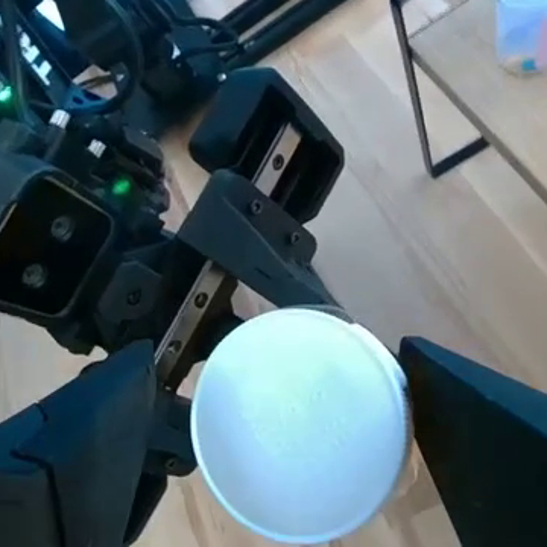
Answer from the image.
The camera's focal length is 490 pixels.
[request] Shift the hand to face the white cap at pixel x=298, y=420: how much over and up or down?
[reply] right: 0.002m and down: 0.005m
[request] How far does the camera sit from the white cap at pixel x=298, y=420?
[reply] 0.097m
